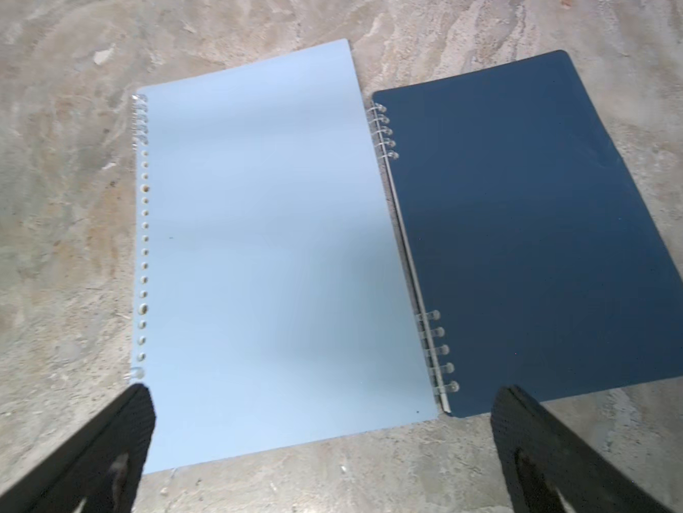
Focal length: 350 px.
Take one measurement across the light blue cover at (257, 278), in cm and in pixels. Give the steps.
Real span ≈ 27.2 cm
Edge pixels: (214, 73), (292, 444)
Span in pixels = √((292 - 214)² + (444 - 73)²) = 379 px
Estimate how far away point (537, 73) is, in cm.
27.0
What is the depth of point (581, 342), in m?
0.207
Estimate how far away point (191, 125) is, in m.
0.289
